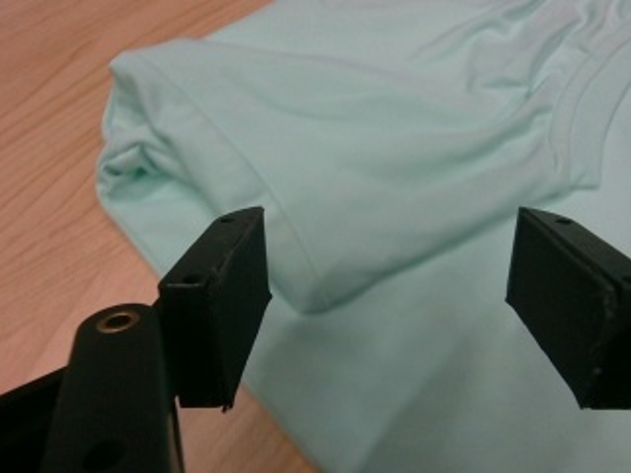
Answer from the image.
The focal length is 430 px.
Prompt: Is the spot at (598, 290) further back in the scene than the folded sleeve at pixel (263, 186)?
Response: no

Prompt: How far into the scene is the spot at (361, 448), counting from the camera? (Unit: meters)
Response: 0.092 m

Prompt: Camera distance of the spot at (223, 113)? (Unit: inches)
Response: 6.1 in

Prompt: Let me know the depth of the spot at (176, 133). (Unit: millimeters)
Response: 150 mm

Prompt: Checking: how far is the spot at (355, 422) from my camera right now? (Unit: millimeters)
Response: 94 mm

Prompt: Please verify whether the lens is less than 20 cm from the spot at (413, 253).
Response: yes

